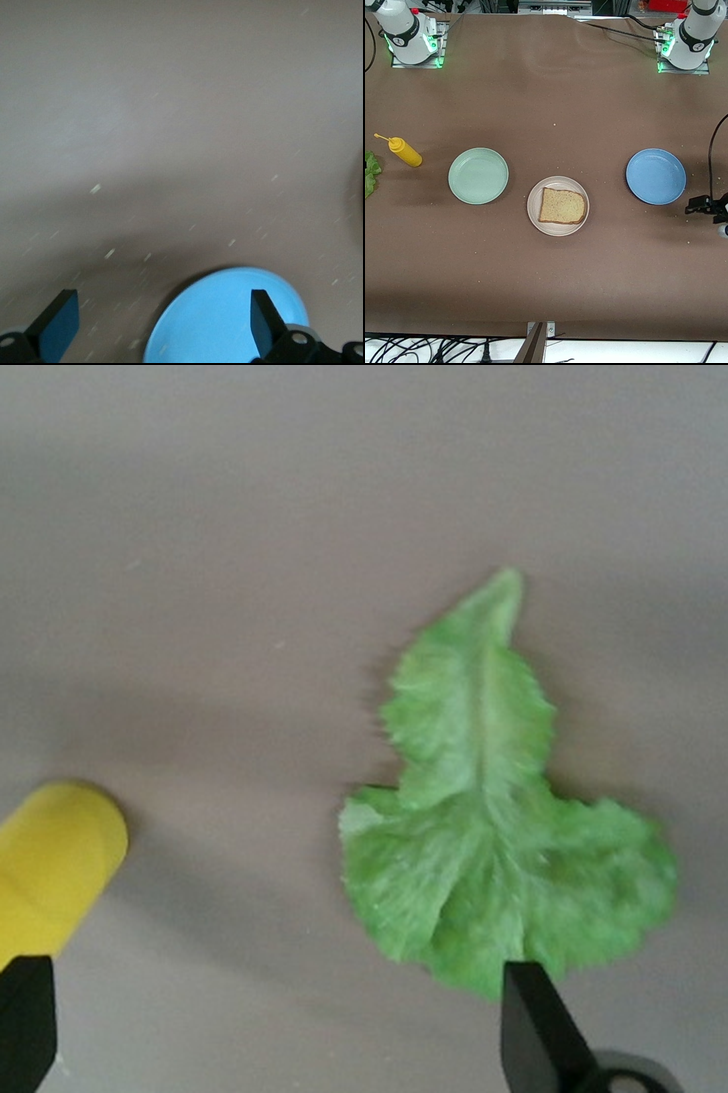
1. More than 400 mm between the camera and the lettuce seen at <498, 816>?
no
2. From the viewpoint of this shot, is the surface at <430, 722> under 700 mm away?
yes
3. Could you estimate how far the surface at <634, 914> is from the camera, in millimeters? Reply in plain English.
From the viewpoint of this photo, the surface at <634, 914> is 293 mm away.
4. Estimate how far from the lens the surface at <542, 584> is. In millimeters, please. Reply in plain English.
The camera depth at the surface at <542, 584> is 261 mm.
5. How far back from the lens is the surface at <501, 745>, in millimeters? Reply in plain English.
The distance from the camera to the surface at <501, 745> is 264 mm.
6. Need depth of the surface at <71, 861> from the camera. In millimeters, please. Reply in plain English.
The distance from the camera to the surface at <71, 861> comes out to 274 mm.
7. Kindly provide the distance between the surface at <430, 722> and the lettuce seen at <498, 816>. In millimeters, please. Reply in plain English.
The estimated distance from the lettuce seen at <498, 816> to the surface at <430, 722> is 42 mm.
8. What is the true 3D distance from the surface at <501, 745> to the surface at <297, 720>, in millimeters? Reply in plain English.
distance from the surface at <501, 745> to the surface at <297, 720> is roughly 78 mm
